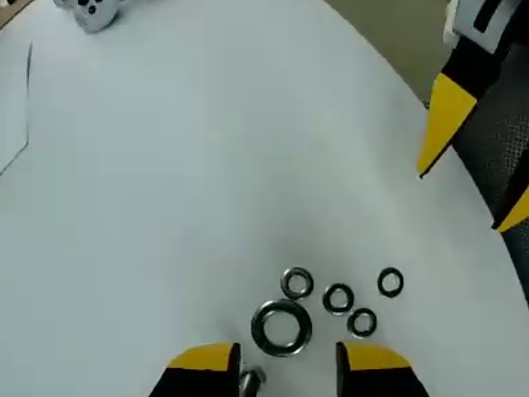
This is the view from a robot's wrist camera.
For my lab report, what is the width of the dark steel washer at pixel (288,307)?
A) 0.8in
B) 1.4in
B
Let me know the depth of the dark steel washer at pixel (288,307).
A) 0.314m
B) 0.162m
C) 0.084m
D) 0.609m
B
